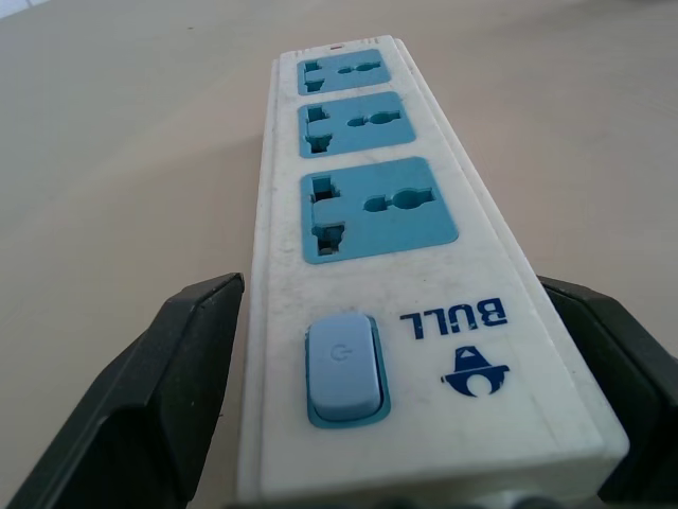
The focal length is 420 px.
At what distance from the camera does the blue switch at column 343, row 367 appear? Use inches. 2.7 in
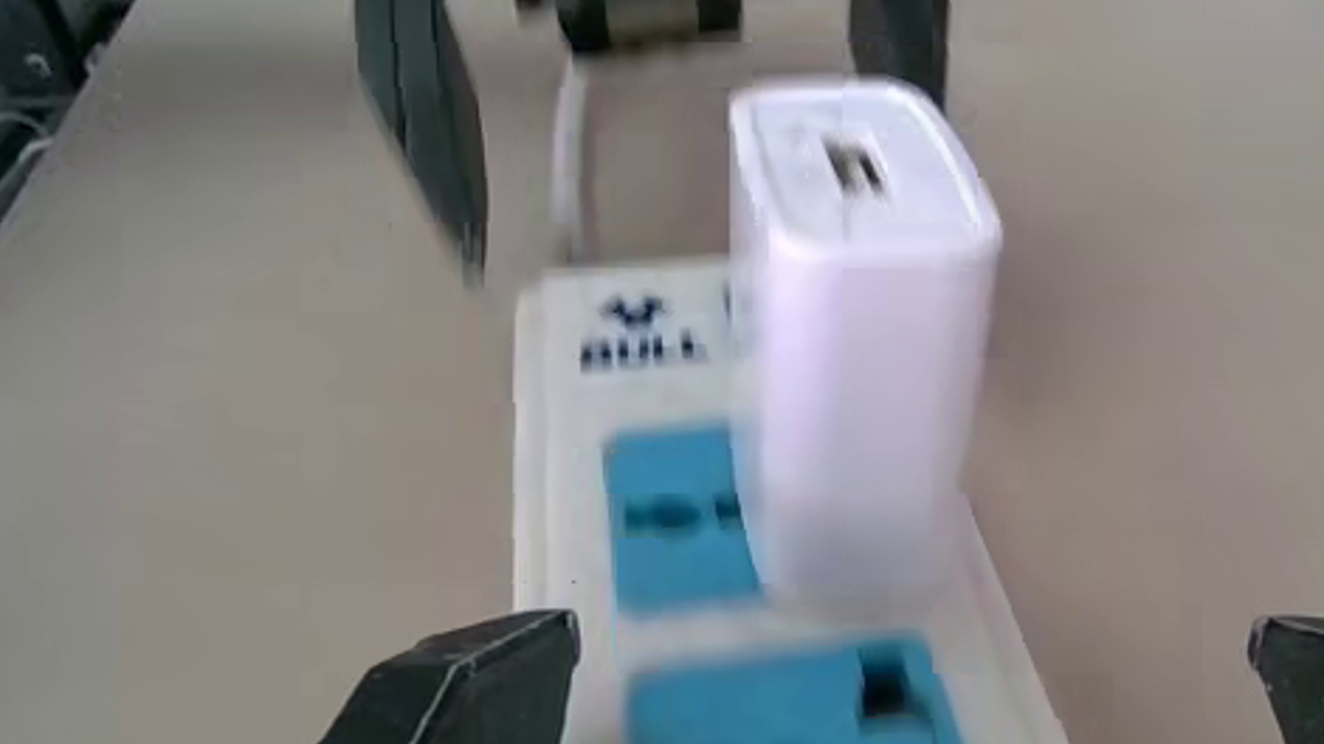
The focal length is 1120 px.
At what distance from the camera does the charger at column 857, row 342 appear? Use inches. 4.4 in
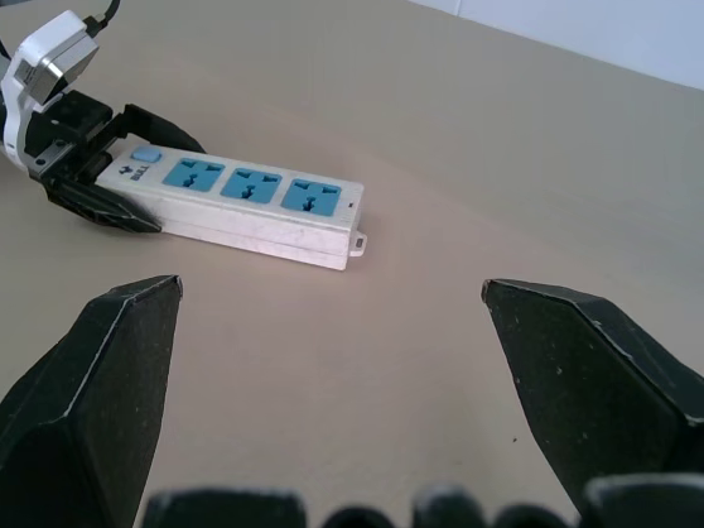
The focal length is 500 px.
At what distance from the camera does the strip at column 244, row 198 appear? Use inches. 12.5 in
